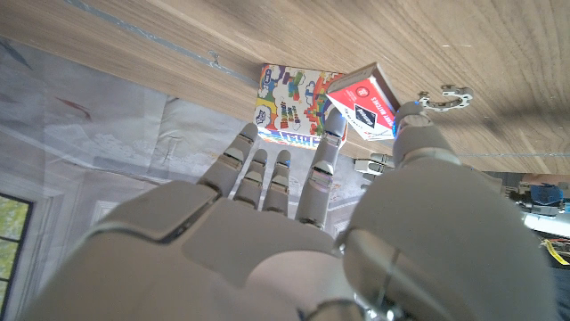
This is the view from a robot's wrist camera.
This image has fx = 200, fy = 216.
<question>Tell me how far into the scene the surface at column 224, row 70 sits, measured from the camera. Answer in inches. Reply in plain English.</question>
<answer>The distance from the camera to the surface at column 224, row 70 is 12.8 inches.</answer>
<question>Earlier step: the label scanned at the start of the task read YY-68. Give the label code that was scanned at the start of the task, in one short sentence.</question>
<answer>The label scanned at the start read YY-68.</answer>
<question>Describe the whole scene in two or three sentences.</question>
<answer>A grey robotic hand reaches towards a wooden surface, with a small red and white box between its thumb and a finger. A colourful patterned box and a small metallic ring-like part are also on or near the wood. A pale, rumpled covering and part of a window can be seen on the left.</answer>
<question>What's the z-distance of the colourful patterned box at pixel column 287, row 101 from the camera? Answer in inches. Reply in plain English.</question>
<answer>The colourful patterned box at pixel column 287, row 101 appears at a camera distance of 10.6 inches.</answer>
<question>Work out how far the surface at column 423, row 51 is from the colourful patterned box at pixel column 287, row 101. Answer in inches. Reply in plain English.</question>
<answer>distance from the surface at column 423, row 51 to the colourful patterned box at pixel column 287, row 101 is roughly 6.2 inches</answer>
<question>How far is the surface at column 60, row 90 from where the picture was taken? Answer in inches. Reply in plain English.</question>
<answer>The surface at column 60, row 90 lies at roughly 15.8 inches from the camera.</answer>
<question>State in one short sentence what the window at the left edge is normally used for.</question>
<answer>A window is normally used to let daylight into a room.</answer>
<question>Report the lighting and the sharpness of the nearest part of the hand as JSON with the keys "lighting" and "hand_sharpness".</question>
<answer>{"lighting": "bright", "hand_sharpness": "slightly blurry"}</answer>
